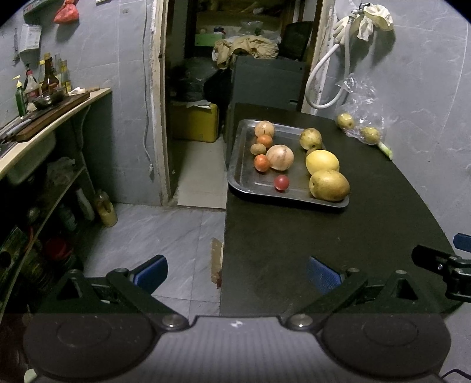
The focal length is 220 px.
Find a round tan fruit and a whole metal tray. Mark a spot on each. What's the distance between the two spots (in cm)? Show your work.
Round tan fruit: pixel (327, 185), depth ≈ 31.1 cm
Whole metal tray: pixel (243, 176), depth ≈ 37.1 cm
Gap across the image ≈ 12.9 cm
Depth gap = 37.1 − 31.1 = 6.0 cm
Straight-line distance = √(gap across the image² + depth gap²) = √(12.9² + 6.0²) = 14.2 cm
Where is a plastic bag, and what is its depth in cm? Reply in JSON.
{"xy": [363, 118], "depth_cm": 56.8}
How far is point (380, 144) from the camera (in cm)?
57.7
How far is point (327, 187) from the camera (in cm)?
31.2
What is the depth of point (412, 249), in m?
0.284
